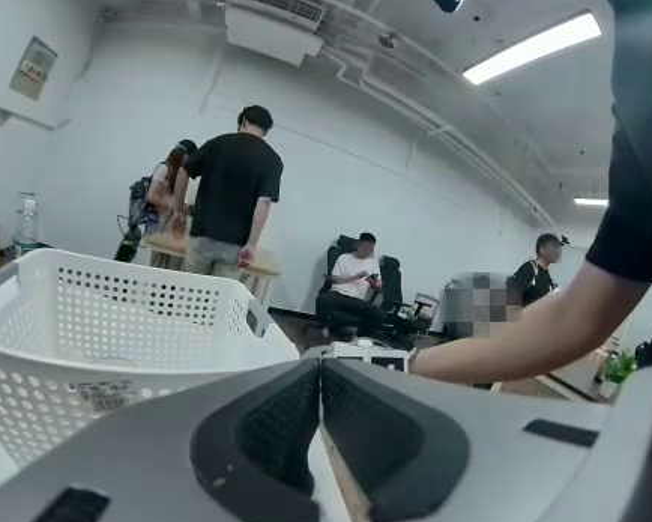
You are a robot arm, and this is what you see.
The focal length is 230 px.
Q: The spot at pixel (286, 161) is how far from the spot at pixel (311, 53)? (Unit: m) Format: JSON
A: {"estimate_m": 1.20}
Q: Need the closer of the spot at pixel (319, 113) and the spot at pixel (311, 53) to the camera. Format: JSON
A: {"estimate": "spot at pixel (311, 53)"}
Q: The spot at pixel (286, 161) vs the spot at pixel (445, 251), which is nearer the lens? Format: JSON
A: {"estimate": "spot at pixel (286, 161)"}
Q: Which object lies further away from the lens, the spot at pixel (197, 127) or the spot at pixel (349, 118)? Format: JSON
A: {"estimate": "spot at pixel (349, 118)"}
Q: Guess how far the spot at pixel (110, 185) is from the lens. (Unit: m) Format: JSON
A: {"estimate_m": 1.81}
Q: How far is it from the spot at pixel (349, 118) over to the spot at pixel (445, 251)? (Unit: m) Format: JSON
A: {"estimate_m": 2.42}
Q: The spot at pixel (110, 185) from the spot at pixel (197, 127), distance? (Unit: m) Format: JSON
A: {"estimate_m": 1.18}
